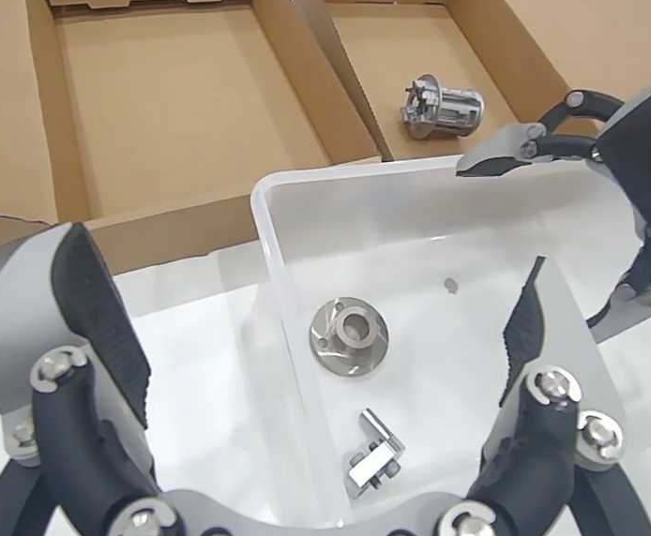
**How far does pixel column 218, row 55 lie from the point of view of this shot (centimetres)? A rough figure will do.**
43 cm

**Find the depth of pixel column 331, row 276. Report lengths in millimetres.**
351 mm

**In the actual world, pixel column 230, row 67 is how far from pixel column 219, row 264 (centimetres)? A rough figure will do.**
21 cm

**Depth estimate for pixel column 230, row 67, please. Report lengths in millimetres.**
422 mm

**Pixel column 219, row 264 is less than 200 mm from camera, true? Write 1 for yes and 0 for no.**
0

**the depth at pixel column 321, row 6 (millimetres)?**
410 mm

